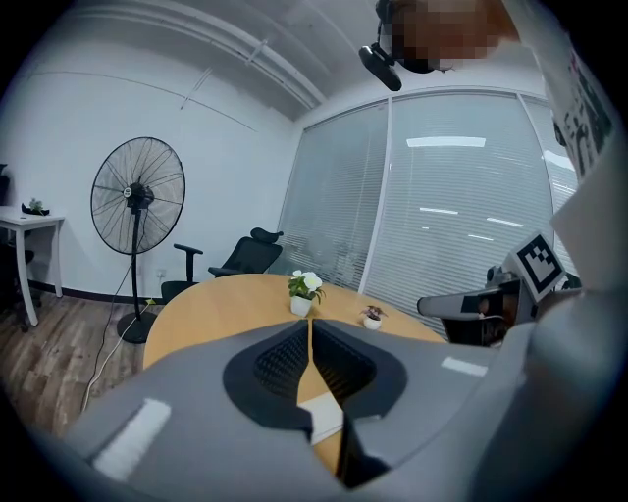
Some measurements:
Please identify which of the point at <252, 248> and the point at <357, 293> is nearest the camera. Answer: the point at <357, 293>
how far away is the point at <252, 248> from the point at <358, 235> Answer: 94.5 cm
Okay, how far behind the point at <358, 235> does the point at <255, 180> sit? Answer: 53.9 cm
